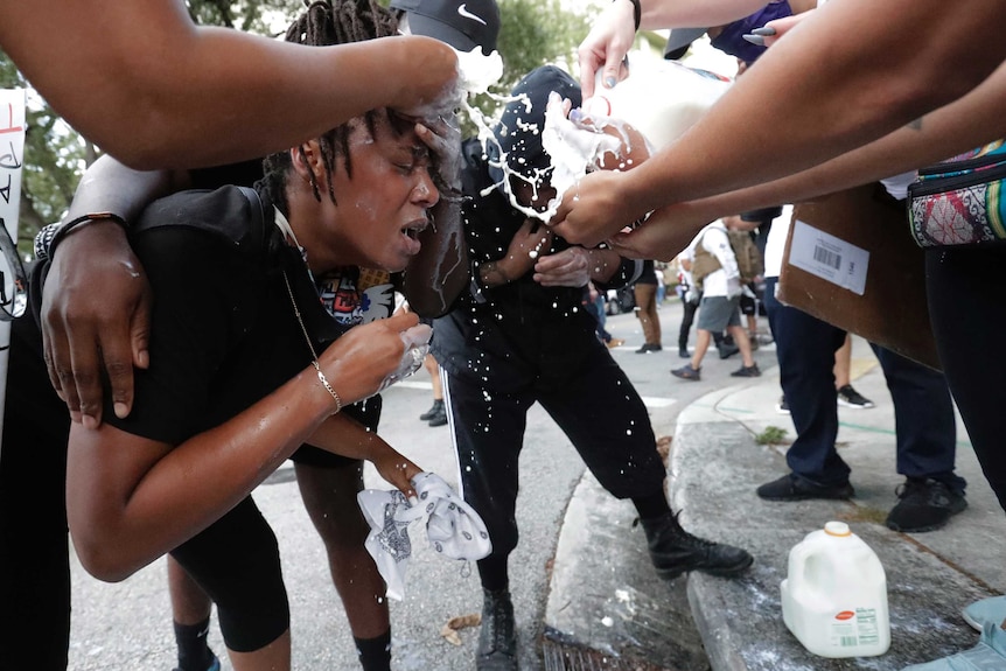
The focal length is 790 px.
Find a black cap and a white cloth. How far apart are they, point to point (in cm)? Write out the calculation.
Black cap: pixel (530, 120), depth ≈ 136.7 cm
White cloth: pixel (440, 526), depth ≈ 117.6 cm
Difference in the image plane ≈ 67.5 cm
Depth difference = 136.7 - 117.6 = 19.1 cm
Straight-line distance = √(difference in the image plane² + depth difference²) = √(67.5² + 19.1²) = 70.2 cm
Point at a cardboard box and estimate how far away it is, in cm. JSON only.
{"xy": [860, 270], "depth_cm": 147.3}
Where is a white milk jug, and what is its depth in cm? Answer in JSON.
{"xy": [658, 98], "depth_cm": 113.5}
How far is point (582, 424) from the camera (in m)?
1.551
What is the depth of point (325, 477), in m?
1.325
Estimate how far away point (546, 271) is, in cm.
139.4
